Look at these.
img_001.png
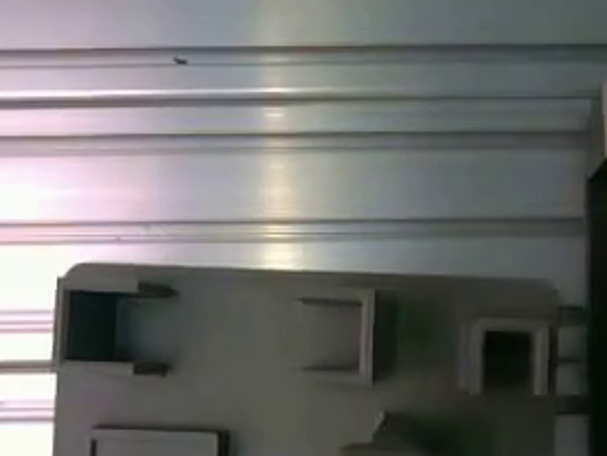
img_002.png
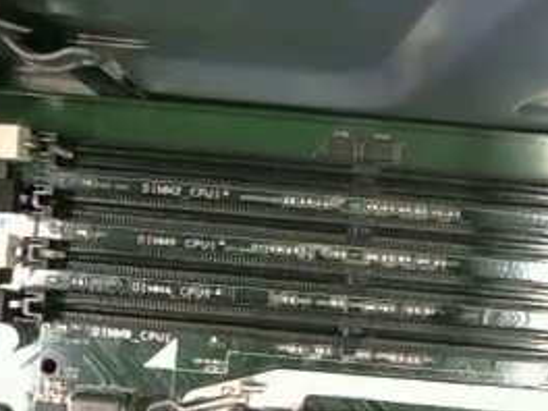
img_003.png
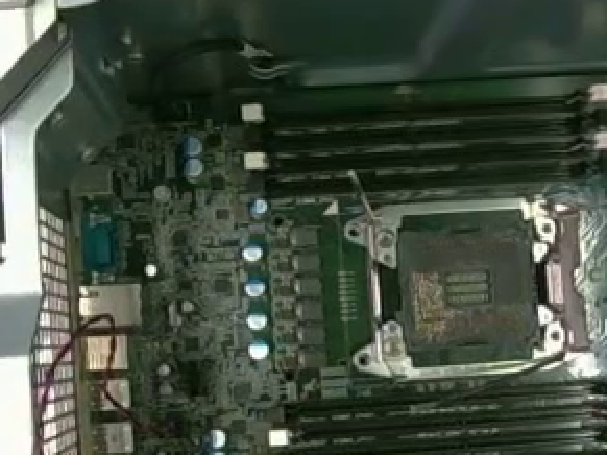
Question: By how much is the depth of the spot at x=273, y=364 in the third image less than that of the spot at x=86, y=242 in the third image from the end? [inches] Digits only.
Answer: 2.2

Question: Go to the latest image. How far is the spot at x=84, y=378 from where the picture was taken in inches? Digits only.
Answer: 12.7

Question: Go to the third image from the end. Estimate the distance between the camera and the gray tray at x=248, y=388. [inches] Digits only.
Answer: 15.0

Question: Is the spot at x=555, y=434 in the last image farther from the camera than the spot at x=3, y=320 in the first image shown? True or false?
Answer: False.

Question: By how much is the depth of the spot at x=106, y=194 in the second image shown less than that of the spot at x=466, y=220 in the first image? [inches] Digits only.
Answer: 8.5

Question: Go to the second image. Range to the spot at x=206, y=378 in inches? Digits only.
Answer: 6.7

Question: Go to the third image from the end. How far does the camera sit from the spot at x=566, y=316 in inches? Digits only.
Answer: 14.6

